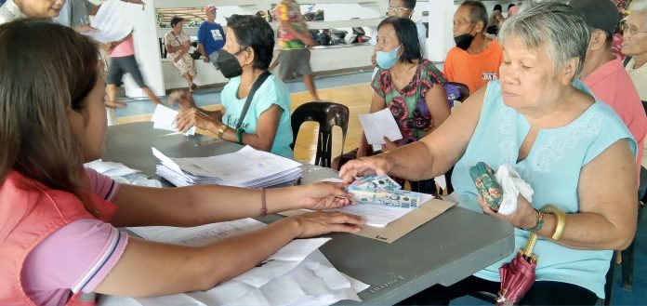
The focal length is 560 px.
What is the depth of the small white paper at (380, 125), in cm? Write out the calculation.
Edge pixels: (371, 112), (382, 145)
Actual size ≈ 18.4 cm
Size in pixels = √((382 − 371)² + (145 − 112)²) = 35 px
Depth = focal length × actual size ÷ size in pixels = 560 × 18.4 ÷ 35 = 294.4 cm
